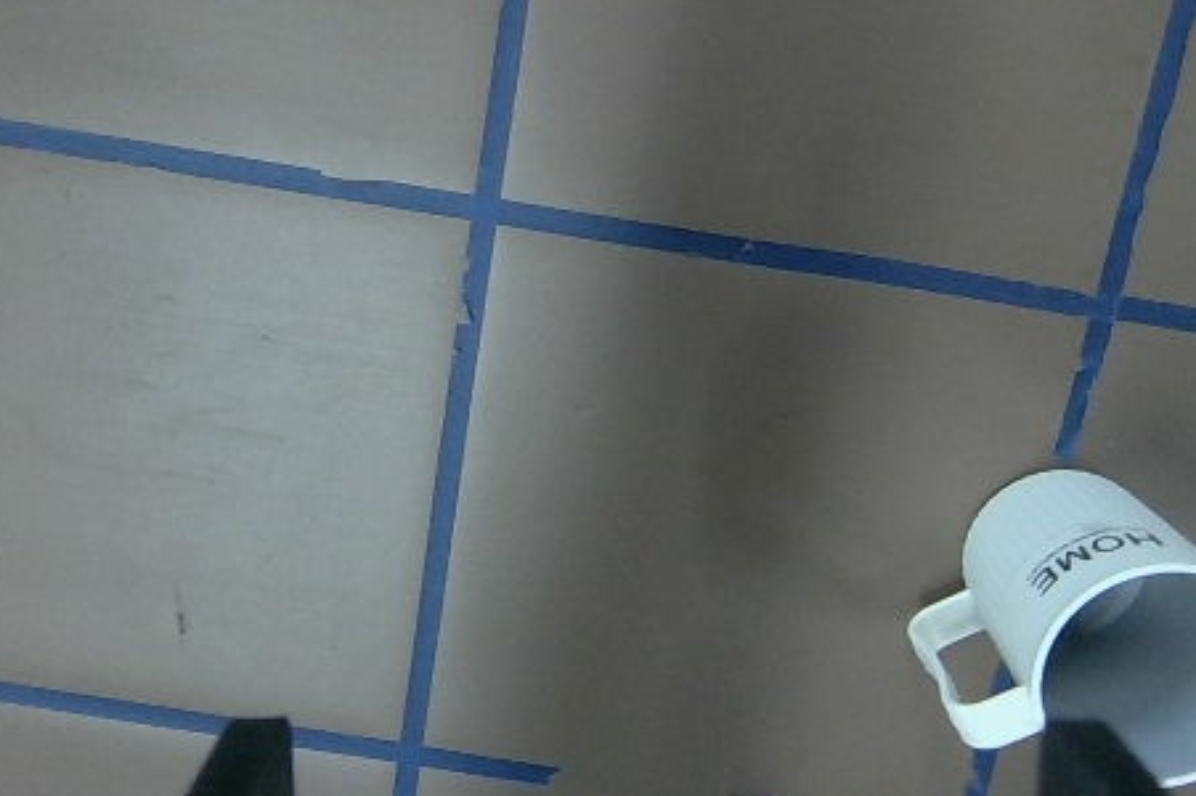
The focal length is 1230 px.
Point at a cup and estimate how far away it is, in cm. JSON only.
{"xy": [1117, 624], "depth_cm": 48.2}
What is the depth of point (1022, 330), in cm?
48.0
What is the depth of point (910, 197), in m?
0.470
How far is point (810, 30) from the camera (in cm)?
45.6
